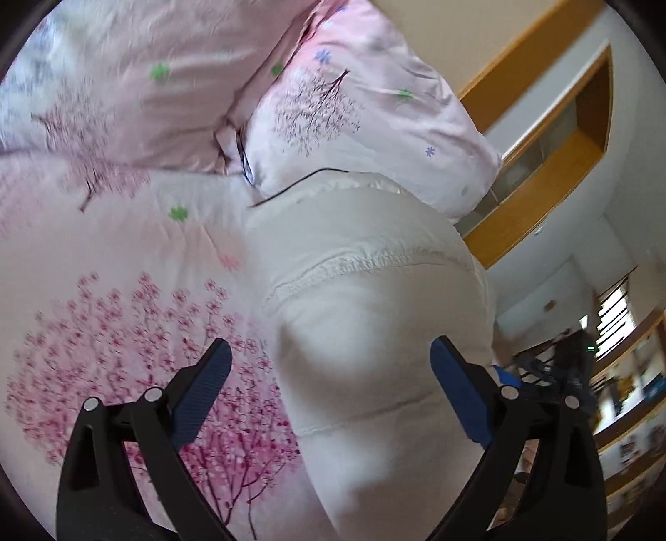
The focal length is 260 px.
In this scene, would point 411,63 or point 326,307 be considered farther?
point 411,63

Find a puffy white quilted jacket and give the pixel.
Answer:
(374,316)

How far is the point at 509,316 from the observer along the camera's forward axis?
2887 millimetres

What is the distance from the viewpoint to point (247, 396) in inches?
6.70

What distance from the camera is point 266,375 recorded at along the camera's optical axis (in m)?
0.192

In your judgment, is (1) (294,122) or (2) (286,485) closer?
(2) (286,485)

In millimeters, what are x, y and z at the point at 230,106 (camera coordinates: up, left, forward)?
(222, 131, 267)

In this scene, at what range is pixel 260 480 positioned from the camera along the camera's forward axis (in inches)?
5.14

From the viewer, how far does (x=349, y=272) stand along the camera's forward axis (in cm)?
15.4

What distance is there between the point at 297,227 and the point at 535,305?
149.89 inches

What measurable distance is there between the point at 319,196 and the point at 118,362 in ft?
0.641

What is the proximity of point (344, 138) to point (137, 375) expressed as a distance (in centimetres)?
35.1

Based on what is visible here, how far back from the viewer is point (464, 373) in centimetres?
7.7

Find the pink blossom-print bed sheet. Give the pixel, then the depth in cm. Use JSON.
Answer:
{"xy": [124, 271], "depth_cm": 15.8}

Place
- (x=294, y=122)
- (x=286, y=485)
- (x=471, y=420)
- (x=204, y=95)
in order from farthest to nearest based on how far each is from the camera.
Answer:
(x=294, y=122)
(x=204, y=95)
(x=286, y=485)
(x=471, y=420)

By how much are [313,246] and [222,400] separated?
0.128 metres

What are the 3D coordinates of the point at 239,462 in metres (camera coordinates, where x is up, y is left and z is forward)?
(-0.129, 0.061, 0.131)

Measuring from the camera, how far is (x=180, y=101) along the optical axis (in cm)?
19.6

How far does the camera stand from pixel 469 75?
1.240 feet
